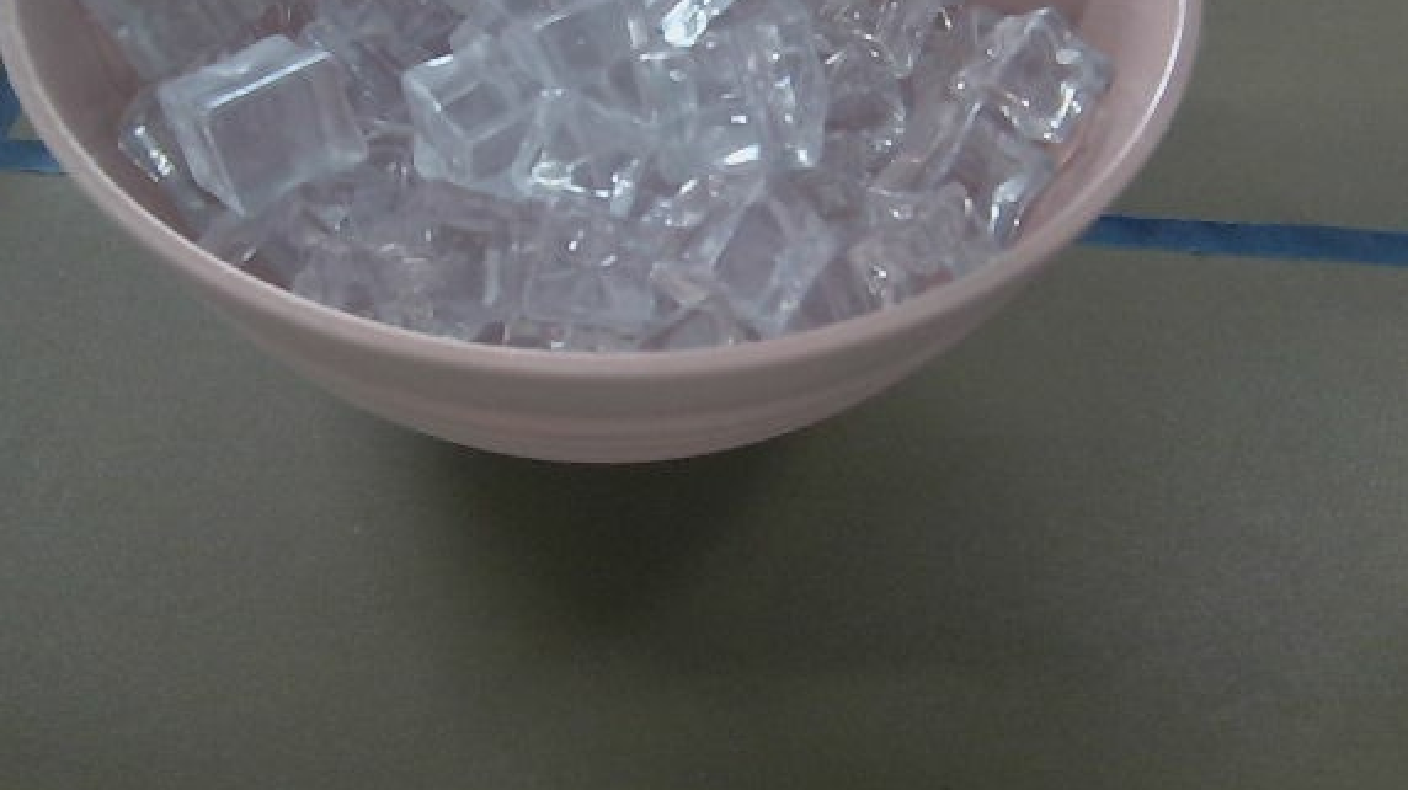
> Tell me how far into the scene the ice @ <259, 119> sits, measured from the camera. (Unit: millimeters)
184
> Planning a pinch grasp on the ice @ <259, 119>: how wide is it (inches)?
1.1
